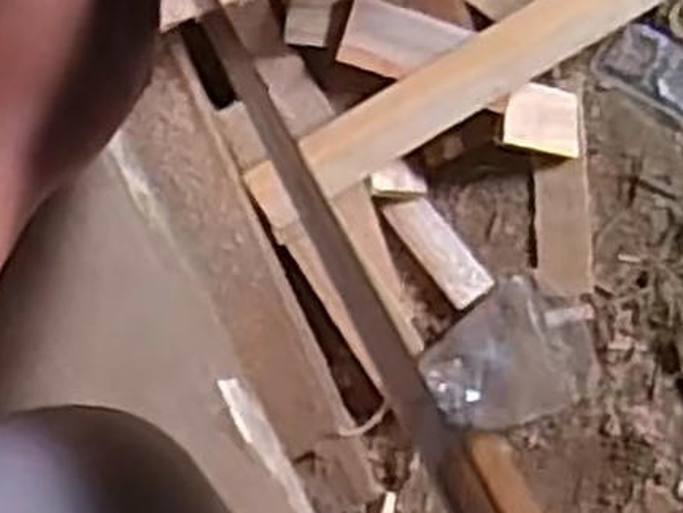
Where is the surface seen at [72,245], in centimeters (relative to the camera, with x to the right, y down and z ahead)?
(-11.2, -0.5, 50.4)

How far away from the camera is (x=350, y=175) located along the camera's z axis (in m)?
0.616

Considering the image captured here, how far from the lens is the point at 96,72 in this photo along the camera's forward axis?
460 millimetres

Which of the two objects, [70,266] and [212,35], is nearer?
[70,266]

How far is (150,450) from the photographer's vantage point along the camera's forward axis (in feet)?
1.361

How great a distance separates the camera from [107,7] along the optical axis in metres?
0.462

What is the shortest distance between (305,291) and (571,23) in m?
0.203

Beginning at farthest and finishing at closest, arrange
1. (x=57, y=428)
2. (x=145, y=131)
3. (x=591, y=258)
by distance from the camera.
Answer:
(x=591, y=258) > (x=145, y=131) > (x=57, y=428)

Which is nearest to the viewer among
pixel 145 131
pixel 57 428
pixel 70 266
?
pixel 57 428

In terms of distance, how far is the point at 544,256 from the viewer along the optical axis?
67.2 centimetres

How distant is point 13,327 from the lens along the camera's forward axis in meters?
0.498

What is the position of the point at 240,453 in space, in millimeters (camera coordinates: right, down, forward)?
(-44, 87, 533)

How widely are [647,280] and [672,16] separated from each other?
0.159 metres

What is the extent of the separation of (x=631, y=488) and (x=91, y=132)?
377 mm

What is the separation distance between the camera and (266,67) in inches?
24.21

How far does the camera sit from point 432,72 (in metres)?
0.612

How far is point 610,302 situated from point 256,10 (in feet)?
0.858

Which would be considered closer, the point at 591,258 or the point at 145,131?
the point at 145,131

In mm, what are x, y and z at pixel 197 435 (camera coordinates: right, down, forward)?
(-62, 78, 524)

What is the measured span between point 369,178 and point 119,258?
0.572ft

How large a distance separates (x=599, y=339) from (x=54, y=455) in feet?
1.231

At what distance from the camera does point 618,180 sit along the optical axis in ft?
2.228
